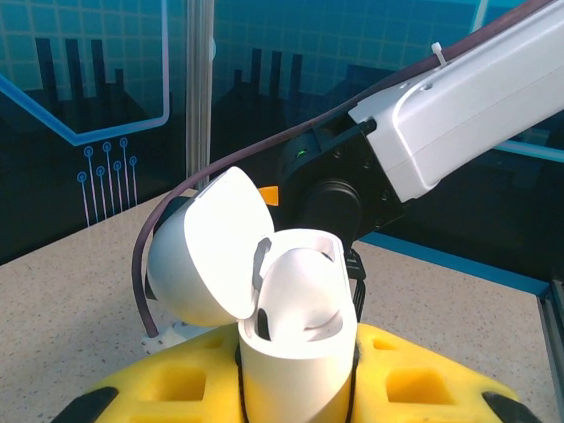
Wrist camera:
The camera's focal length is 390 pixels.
distance from camera to point (x=366, y=84) ... 26.7 in
point (x=108, y=362)/point (x=531, y=7) farther from lens ... point (x=108, y=362)
depth reading for point (x=95, y=103) ... 24.7 in
point (x=302, y=253) range from camera ... 2.8 in
point (x=62, y=296) depth value ... 19.9 in
point (x=505, y=273) observed depth ... 26.5 in
